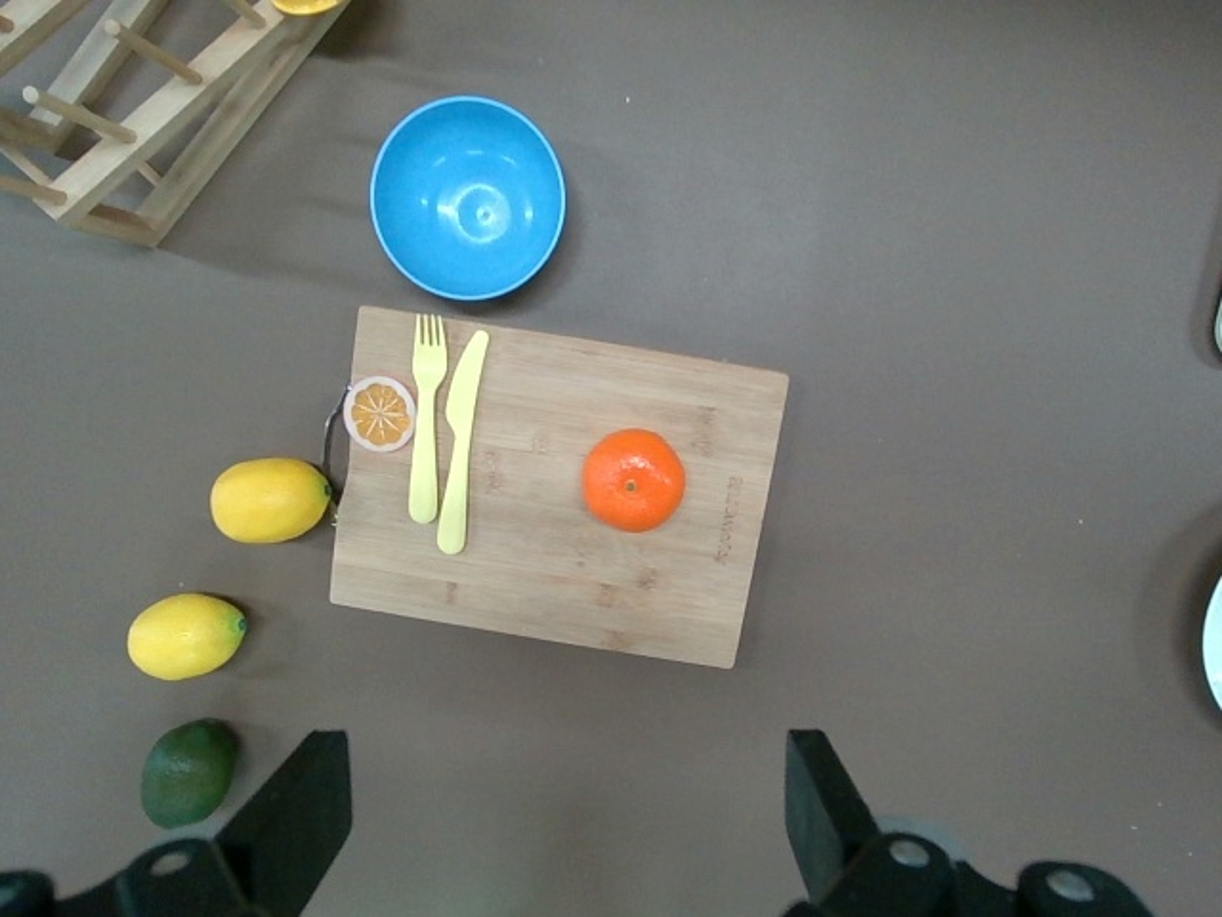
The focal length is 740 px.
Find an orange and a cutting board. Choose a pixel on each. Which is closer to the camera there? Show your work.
Orange: at (634, 478), depth: about 51.0 cm
Cutting board: at (545, 572), depth: about 58.3 cm
Comparison: 51.0 < 58.3
Closer to the camera: orange
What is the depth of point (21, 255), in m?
0.56
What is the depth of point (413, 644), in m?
0.60
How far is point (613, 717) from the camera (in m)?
0.61
